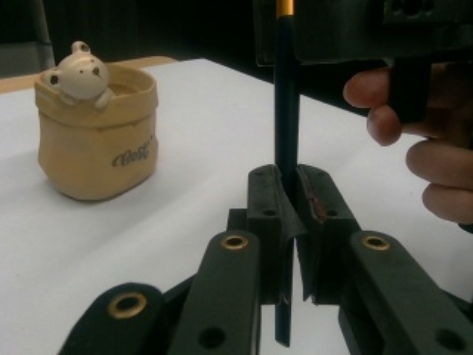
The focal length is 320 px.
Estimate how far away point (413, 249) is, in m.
0.250
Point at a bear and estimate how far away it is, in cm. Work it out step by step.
Pixel: (79, 77)
Endpoints: (63, 100), (101, 62)
Apparent size = √((101 − 63)² + (100 − 62)²) = 54 px
Real size ≈ 3.2 cm
Distance = focal length × real size / apparent size = 320 × 3.2 / 54 = 19.0 cm
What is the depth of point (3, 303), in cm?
16.2
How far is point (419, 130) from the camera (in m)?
0.175
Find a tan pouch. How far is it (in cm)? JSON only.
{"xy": [98, 145], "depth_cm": 20.8}
